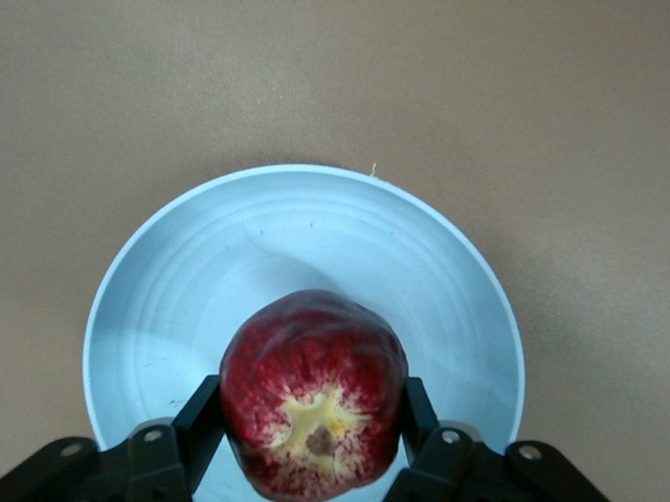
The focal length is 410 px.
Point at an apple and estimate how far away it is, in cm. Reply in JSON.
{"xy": [315, 392], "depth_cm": 11.7}
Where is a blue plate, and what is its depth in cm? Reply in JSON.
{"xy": [210, 272], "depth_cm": 19.2}
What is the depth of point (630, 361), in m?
0.201
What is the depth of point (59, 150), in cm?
19.4
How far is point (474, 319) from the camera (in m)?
0.184
